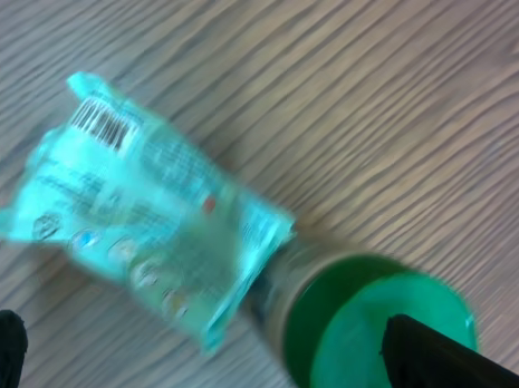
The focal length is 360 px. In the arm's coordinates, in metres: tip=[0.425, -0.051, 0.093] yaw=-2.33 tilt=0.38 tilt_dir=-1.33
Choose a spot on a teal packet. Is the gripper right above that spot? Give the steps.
Teal packet: pixel (124, 199)
Going straight down, the gripper lands at: (182, 265)
Error right in the picture ~ -0.023 m
Error up in the picture ~ 0.029 m
Picture right, in the arm's axes = (cos(yaw), sin(yaw)) = (cos(-2.33), sin(-2.33)) = (-0.688, -0.725)
Picture up, in the arm's axes = (-sin(yaw), cos(yaw)) = (0.725, -0.688)
Move = error right * picture right + error up * picture up = -0.023 * (-0.688, -0.725) + 0.029 * (0.725, -0.688) = (0.037, -0.003) m
New position = tip + move = (0.425, -0.051) + (0.037, -0.003) = (0.462, -0.054) m
Length of the move = sqrt(0.037**2 + (-0.003)**2) = 0.037 m
Lined up (within 0.02 m)? 0.037 >= 0.02, so no
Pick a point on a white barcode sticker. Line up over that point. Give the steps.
White barcode sticker: pixel (107, 124)
Going straight down, the gripper lands at: (182, 265)
Error right in the picture ~ -0.030 m
Error up in the picture ~ 0.060 m
Picture right, in the arm's axes = (cos(yaw), sin(yaw)) = (cos(-2.33), sin(-2.33)) = (-0.688, -0.725)
Picture up, in the arm's axes = (-sin(yaw), cos(yaw)) = (0.725, -0.688)
Move = error right * picture right + error up * picture up = -0.030 * (-0.688, -0.725) + 0.060 * (0.725, -0.688) = (0.064, -0.020) m
New position = tip + move = (0.425, -0.051) + (0.064, -0.020) = (0.489, -0.071) m
Length of the move = sqrt(0.064**2 + (-0.020)**2) = 0.067 m
Already lined up (within 0.02 m)? 0.067 >= 0.02, so no
